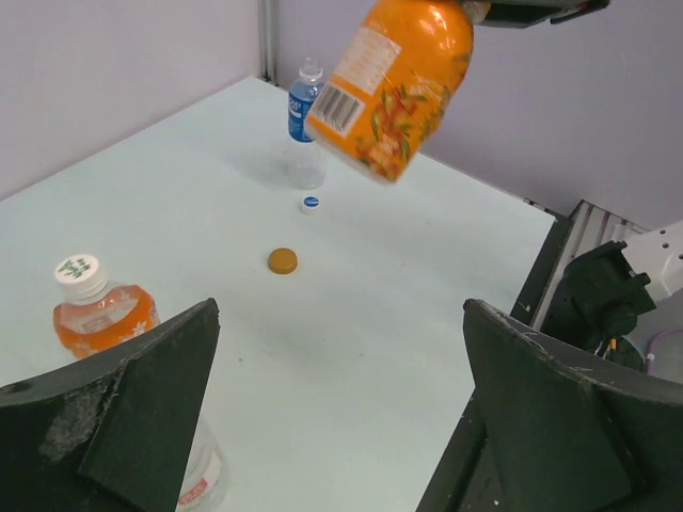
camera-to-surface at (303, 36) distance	87.2 cm
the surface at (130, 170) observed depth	68.6 cm
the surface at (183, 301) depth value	53.2 cm
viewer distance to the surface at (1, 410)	5.6 cm
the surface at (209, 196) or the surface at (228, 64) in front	the surface at (209, 196)
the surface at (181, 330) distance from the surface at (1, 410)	6.0 cm
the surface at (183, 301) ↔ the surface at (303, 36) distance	63.4 cm
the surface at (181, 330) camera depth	11.6 cm
